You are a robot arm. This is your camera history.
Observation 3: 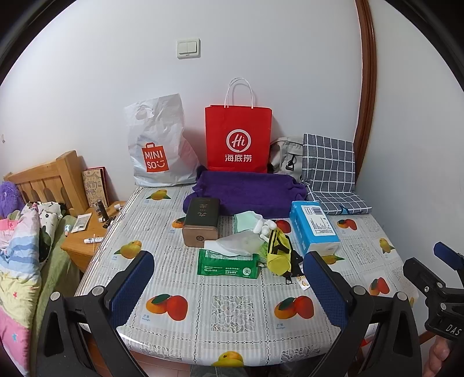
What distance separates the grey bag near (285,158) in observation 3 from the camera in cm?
64.5 centimeters

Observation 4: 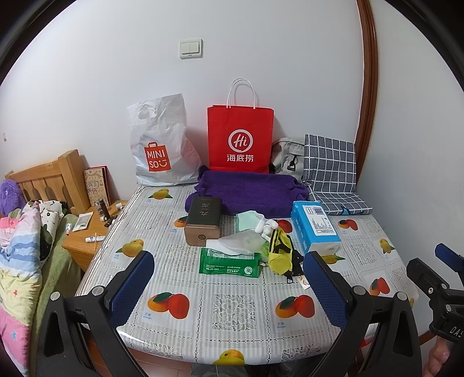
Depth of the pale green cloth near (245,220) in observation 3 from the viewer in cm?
47.0 centimeters

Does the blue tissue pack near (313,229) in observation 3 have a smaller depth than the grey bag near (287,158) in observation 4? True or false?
true

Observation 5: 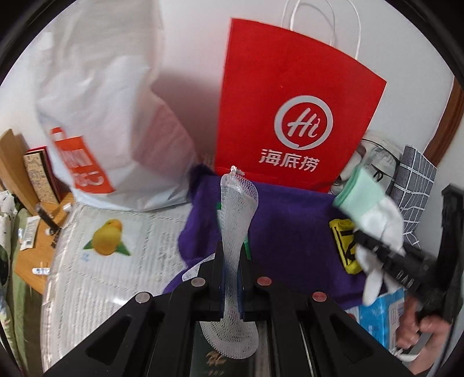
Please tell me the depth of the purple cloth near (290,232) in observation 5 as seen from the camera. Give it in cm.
28.0 centimeters

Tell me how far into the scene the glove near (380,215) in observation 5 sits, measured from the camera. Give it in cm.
16.0 centimeters

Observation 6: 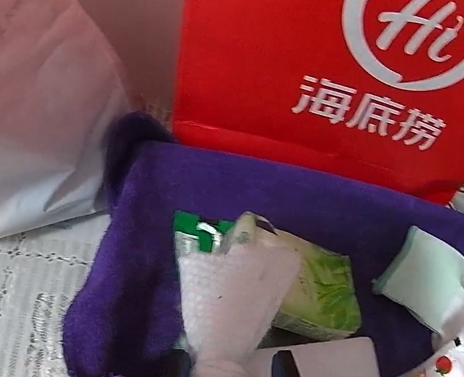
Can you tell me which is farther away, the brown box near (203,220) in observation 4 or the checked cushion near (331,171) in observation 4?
the checked cushion

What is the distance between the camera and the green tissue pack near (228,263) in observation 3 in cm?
35.0 centimeters

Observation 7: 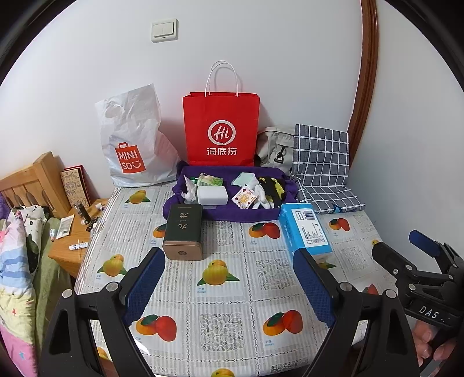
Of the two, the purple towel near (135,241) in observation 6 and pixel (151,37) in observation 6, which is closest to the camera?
the purple towel near (135,241) in observation 6

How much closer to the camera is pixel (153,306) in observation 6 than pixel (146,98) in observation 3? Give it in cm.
42.6 centimeters

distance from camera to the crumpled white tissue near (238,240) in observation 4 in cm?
38.0 centimeters

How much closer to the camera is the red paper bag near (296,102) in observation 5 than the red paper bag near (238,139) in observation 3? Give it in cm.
40.7 centimeters

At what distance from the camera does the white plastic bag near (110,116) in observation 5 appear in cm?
11.6 centimeters

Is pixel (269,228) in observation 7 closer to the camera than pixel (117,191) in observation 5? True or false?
false

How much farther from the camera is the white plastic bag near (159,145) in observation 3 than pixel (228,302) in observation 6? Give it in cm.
37.8 centimeters

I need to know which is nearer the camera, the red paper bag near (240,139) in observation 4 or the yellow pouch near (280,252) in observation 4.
the yellow pouch

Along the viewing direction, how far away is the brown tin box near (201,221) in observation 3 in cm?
39.4 centimeters

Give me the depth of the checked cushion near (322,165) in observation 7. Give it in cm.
55.7 centimeters

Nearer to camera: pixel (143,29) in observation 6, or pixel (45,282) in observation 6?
pixel (45,282) in observation 6

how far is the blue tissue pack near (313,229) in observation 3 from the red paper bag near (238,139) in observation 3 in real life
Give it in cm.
38.5 centimeters

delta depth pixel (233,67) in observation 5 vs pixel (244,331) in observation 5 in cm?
6.0 centimeters

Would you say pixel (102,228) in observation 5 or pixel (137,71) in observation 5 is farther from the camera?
pixel (102,228) in observation 5

